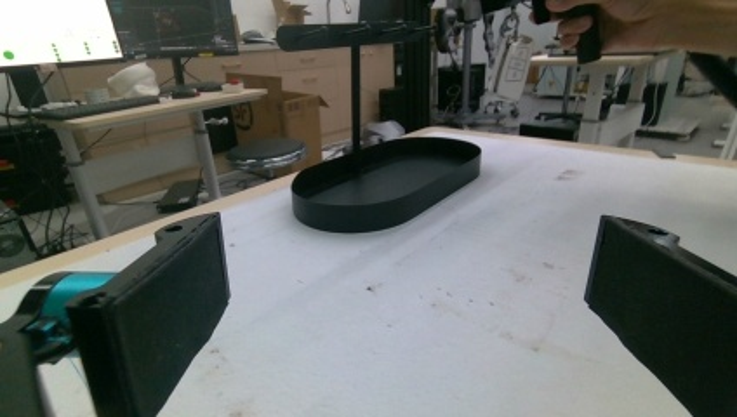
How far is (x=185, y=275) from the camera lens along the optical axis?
7.3 centimetres

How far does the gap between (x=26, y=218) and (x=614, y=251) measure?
2715 millimetres

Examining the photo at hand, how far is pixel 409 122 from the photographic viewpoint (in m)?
2.826

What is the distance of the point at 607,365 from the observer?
212mm

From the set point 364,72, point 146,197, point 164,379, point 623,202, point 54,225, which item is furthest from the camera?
point 364,72

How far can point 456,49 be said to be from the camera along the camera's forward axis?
3570 mm

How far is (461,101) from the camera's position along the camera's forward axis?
140.75 inches

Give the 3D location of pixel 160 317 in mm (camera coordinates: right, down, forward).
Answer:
(-36, 19, 64)

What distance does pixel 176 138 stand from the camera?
1885mm

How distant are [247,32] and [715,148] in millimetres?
3393

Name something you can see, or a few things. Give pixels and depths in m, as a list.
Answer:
- tray (383,212): 0.372 m

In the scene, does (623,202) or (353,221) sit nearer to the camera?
(353,221)

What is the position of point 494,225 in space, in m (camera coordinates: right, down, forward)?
(0.125, 0.016, 0.377)

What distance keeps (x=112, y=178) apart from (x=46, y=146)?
720 millimetres

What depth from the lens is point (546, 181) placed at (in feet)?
1.572

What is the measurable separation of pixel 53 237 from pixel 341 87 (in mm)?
2113

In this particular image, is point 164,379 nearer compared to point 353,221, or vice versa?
point 164,379

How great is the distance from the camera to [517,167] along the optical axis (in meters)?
0.537
